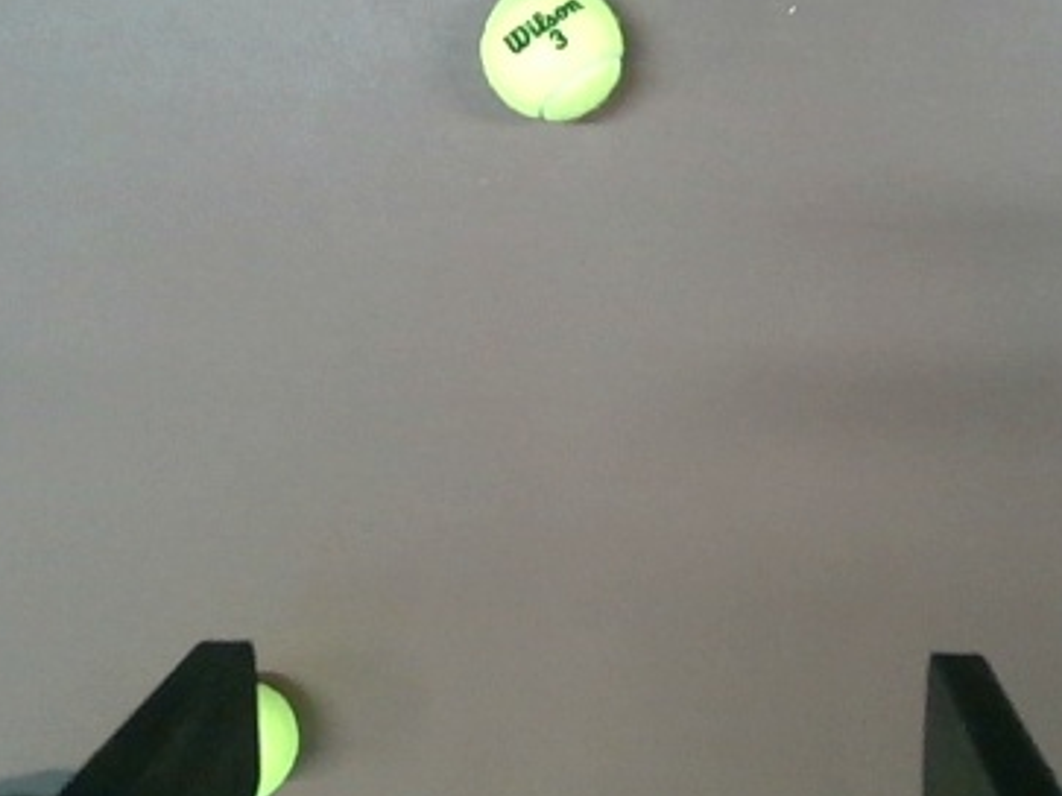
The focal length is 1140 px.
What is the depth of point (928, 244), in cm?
60.8
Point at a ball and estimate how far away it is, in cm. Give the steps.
Pixel: (554, 33)
Opposite edges: (481, 51), (621, 51)
Apparent size = 621 - 481 = 140 px
Actual size ~ 6.7 cm
Distance = focal length * actual size / apparent size = 1140 * 6.7 / 140 = 54.6 cm
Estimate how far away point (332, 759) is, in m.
0.666
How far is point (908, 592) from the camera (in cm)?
64.3
